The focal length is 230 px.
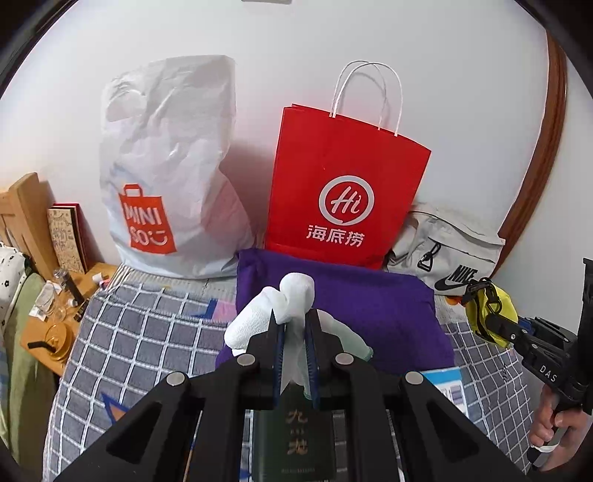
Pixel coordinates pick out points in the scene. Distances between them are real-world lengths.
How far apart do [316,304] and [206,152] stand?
0.275 metres

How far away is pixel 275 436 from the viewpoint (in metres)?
0.163

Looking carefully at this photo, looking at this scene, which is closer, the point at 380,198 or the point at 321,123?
the point at 321,123

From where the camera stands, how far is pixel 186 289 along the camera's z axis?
0.336 metres

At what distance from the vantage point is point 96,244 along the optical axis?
50.5 centimetres

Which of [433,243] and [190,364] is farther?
[433,243]

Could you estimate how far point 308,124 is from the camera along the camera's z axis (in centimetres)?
25.8

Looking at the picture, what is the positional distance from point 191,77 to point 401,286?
18.05 inches

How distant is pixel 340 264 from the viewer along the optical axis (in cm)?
40.2

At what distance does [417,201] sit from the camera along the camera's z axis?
0.455 m

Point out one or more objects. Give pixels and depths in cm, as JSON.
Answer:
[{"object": "purple cloth", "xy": [371, 297], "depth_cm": 39.5}, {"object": "white-and-mint knotted sock", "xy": [289, 297], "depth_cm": 10.7}]

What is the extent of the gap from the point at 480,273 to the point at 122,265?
30.30 inches

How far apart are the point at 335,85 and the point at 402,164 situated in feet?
0.606

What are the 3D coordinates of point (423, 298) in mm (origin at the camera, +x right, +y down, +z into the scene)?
(249, 77, 379)

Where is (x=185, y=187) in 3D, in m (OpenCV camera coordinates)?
(-0.119, -0.078, 0.224)

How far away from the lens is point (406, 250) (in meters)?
0.416

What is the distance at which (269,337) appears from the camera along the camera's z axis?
9.5 centimetres
